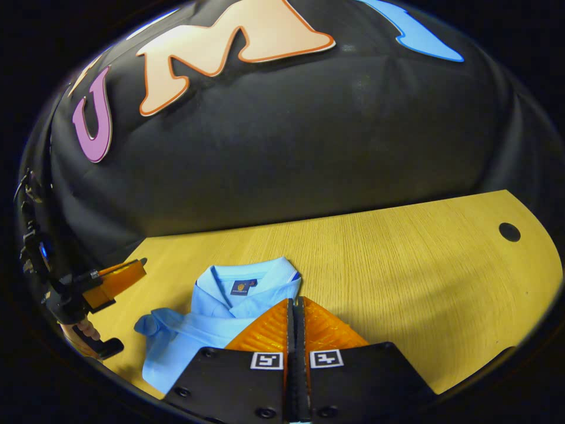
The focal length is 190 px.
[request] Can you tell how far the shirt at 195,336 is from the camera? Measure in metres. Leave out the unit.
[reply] 0.171
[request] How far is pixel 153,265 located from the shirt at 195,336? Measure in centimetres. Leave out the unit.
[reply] 28.3
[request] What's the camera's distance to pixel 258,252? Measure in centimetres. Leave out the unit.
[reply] 32.9
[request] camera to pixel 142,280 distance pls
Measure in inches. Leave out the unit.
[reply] 12.6
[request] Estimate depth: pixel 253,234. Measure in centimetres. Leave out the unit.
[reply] 38.5
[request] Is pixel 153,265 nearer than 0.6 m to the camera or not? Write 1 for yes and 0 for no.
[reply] 1
